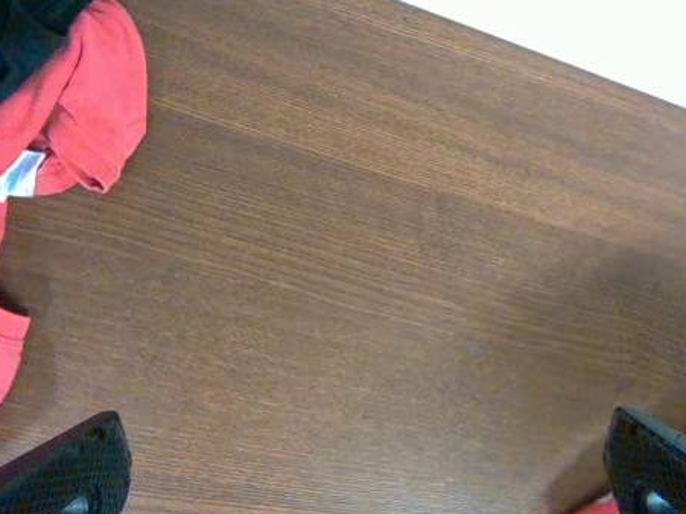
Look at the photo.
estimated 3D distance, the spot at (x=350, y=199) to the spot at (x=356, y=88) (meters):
0.09
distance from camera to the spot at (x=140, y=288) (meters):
0.33
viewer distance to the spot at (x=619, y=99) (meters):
0.42
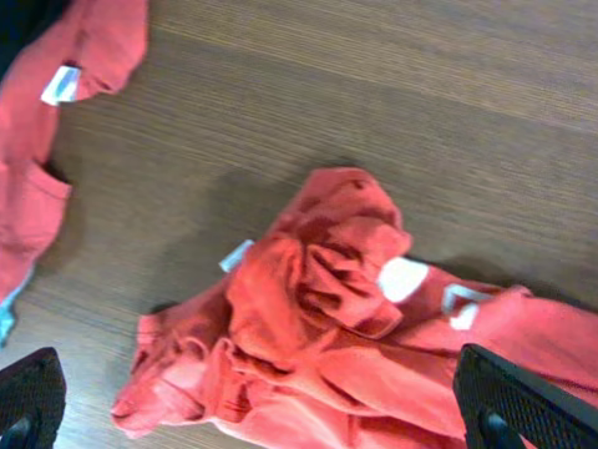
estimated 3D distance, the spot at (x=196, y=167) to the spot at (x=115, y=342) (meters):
0.16
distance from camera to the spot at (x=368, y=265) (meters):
0.27
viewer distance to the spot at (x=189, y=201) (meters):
0.34
